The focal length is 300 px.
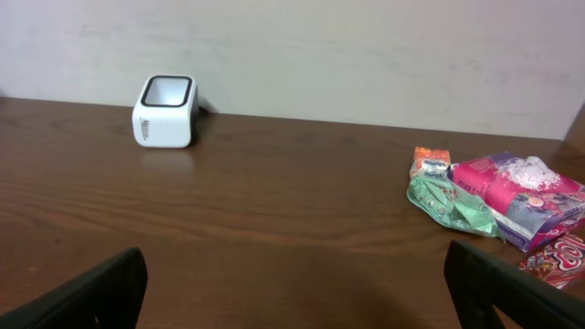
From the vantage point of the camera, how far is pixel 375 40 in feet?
1.77

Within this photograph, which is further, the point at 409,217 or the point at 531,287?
the point at 409,217

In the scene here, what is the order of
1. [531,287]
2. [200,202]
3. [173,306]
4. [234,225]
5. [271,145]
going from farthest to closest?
[271,145], [200,202], [234,225], [173,306], [531,287]

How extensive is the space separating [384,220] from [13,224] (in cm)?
42.4

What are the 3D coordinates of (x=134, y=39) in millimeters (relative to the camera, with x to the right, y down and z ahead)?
(-293, -234, 557)

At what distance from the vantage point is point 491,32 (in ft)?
1.71

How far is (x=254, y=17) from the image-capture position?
529 mm

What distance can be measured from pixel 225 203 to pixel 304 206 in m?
0.10

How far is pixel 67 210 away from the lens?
34.7 centimetres

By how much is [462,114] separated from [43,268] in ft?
2.29

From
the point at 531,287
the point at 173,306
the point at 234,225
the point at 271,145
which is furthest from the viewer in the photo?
the point at 271,145

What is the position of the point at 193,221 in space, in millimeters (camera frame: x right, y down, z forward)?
(-112, 68, 345)

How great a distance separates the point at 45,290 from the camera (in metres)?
0.26

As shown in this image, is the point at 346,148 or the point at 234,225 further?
the point at 346,148

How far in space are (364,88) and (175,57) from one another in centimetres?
37.1

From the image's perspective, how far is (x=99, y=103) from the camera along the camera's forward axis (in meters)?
0.63

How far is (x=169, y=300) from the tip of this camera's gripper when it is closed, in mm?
214

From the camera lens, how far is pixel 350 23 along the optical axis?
0.53 metres

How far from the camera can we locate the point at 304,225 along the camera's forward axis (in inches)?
13.88

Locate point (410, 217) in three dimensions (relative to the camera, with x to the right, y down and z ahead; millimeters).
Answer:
(155, 69, 378)

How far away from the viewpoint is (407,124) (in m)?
0.62

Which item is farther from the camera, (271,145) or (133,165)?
(271,145)

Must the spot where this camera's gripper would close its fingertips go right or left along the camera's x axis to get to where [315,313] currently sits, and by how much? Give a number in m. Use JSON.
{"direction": "right", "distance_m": 0.023}

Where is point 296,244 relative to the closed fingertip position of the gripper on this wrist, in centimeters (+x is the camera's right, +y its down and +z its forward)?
(0.8, 5.5, 23.1)

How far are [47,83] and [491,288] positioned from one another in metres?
0.80

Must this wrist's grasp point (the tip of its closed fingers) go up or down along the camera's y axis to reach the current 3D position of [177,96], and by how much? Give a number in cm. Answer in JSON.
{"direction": "up", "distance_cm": 14.6}

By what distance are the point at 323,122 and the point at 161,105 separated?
0.31 m
